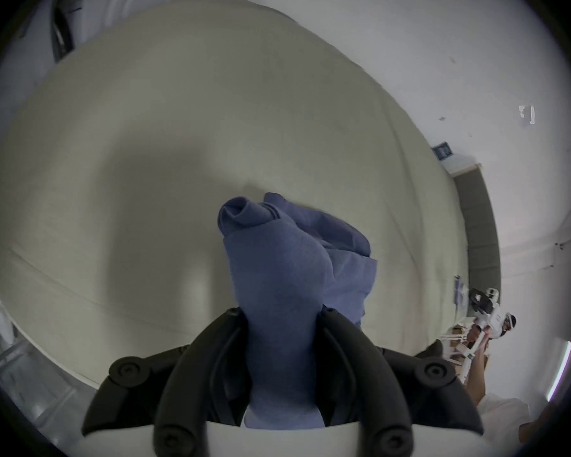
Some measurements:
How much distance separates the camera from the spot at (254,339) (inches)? 3.3 inches
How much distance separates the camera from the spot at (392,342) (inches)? 11.7 inches
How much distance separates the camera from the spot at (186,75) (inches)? 6.9 inches
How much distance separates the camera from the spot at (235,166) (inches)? 7.7 inches
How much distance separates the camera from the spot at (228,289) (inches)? 6.8 inches
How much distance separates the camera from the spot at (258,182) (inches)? 8.1 inches
